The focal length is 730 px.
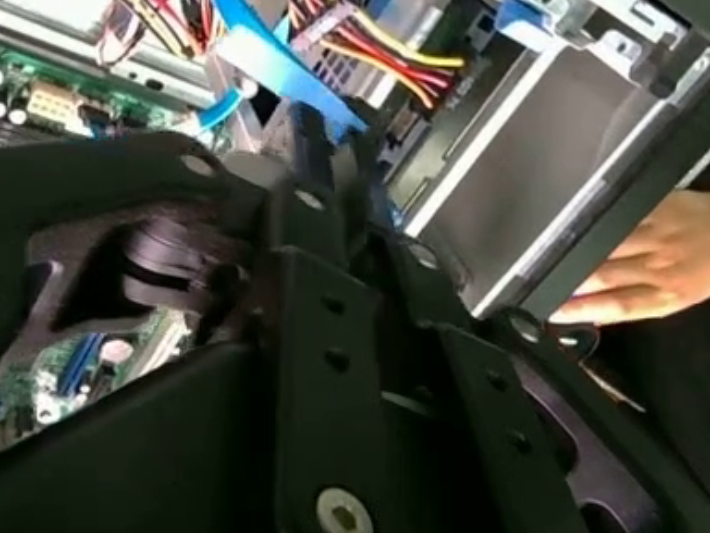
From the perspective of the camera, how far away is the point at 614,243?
0.267m

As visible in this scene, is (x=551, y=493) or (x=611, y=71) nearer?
(x=551, y=493)

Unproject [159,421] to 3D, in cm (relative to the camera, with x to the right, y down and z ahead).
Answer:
(-2.0, 1.6, 7.4)

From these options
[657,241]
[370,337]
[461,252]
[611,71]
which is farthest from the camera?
[657,241]

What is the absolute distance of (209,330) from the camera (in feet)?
0.377

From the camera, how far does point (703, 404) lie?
741mm

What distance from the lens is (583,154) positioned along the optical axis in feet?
0.914

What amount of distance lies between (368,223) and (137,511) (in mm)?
78

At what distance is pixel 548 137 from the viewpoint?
0.297m

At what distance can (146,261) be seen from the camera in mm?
107

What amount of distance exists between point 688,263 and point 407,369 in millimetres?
481

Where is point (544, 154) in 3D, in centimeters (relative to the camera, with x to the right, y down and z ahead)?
(7.4, -4.5, 29.6)

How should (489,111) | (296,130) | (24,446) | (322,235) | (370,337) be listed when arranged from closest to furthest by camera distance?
(24,446) → (370,337) → (322,235) → (296,130) → (489,111)

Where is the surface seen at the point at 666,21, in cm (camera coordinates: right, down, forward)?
(8.9, -7.1, 21.5)

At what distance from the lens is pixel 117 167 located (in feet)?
0.321

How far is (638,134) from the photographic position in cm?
24.4

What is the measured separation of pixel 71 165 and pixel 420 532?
0.061m

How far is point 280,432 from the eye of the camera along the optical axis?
2.80 inches

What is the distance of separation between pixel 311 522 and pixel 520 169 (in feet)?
0.854

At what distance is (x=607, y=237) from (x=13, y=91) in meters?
0.256

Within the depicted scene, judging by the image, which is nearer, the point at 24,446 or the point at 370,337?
the point at 24,446

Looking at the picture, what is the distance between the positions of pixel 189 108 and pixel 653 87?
0.216m

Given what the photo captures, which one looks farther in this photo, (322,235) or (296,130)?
(296,130)
